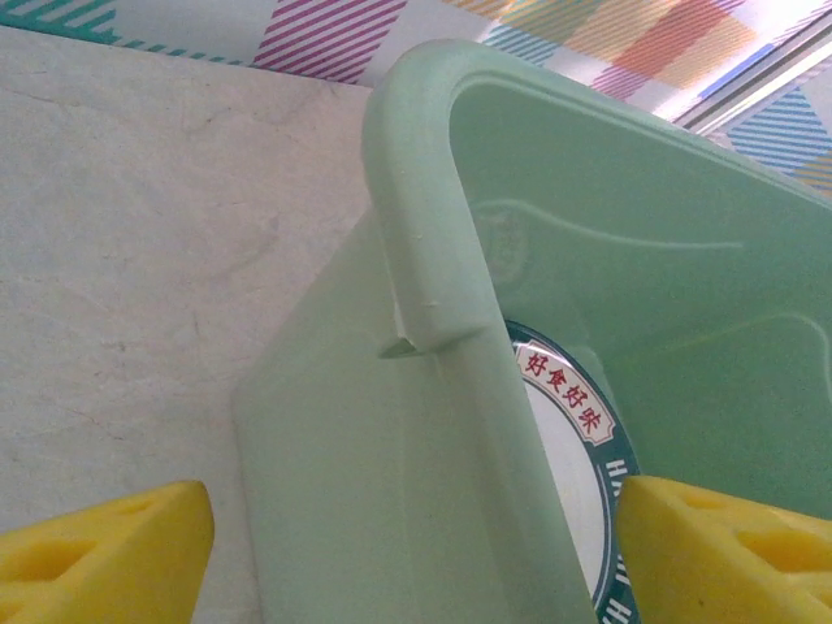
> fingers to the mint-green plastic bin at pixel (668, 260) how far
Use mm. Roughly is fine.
250
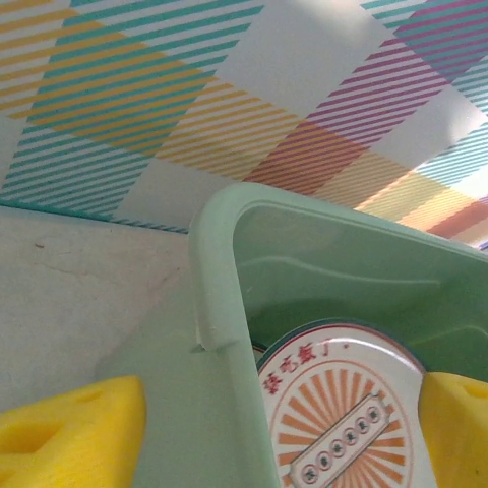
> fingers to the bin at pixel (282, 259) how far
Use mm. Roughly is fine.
150
